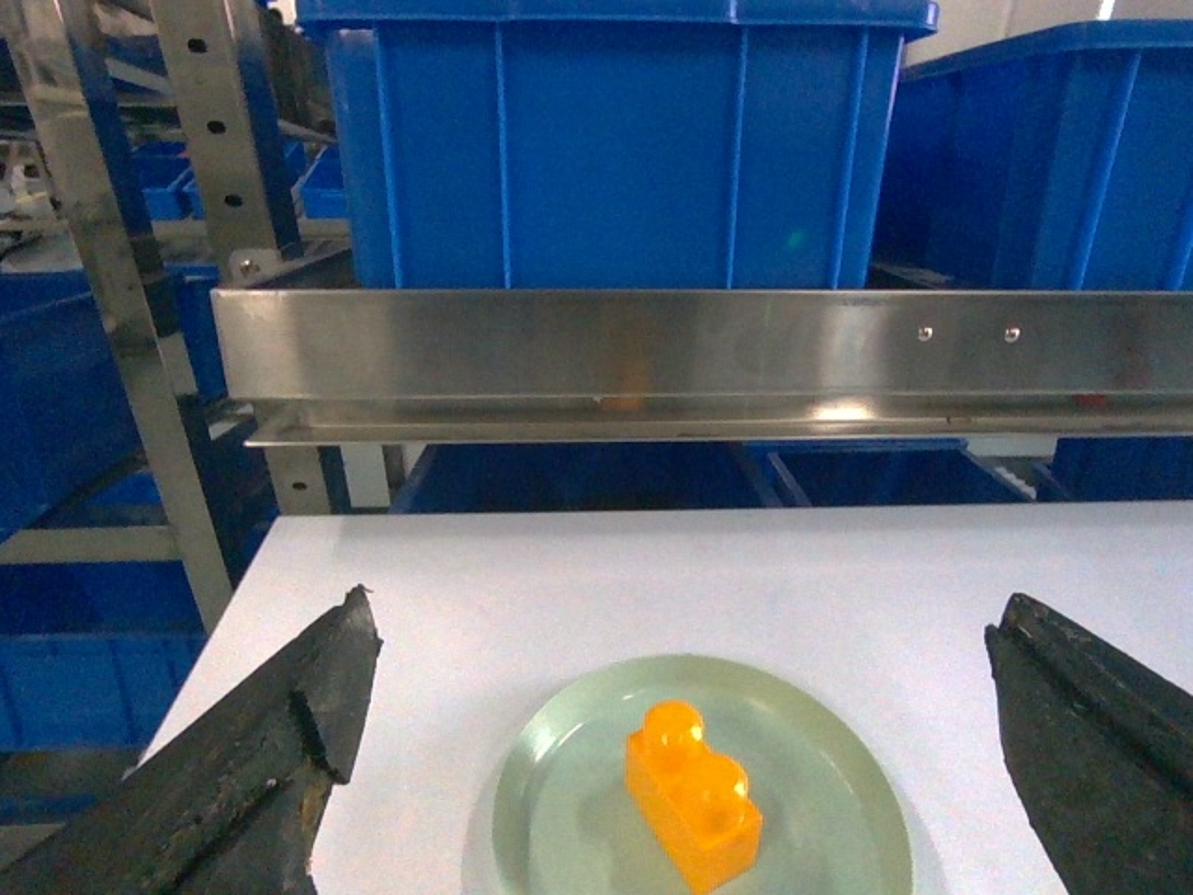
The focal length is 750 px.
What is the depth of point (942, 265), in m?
0.573
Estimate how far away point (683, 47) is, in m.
0.402
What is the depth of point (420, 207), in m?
0.435
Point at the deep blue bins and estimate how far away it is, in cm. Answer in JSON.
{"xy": [616, 151], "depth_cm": 42.5}
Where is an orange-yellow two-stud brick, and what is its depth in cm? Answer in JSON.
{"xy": [694, 793], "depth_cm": 30.3}
